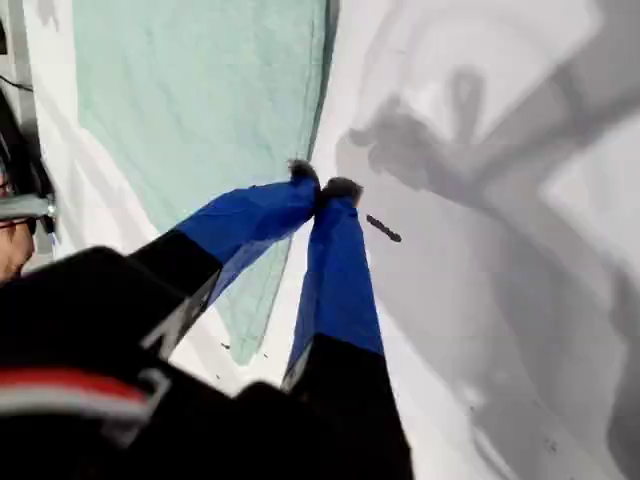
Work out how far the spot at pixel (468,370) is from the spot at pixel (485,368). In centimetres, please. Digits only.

0.7

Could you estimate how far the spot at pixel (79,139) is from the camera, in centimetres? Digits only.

45.9

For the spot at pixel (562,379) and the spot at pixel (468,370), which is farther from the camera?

spot at pixel (468,370)

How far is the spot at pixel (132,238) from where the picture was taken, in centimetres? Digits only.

41.7

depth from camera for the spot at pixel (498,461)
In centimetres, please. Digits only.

17.2

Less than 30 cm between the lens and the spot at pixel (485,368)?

Yes

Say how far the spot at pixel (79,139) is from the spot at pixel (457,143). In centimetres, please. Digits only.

40.7

